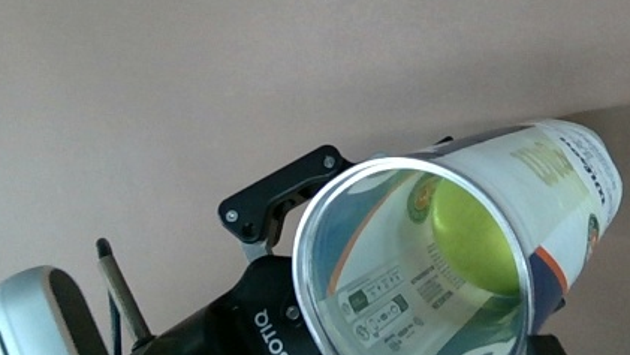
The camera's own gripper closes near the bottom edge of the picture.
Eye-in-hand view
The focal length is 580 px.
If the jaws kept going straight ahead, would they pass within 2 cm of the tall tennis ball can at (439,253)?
No.
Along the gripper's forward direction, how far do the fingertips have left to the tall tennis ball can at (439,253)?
Approx. 8.4 cm.
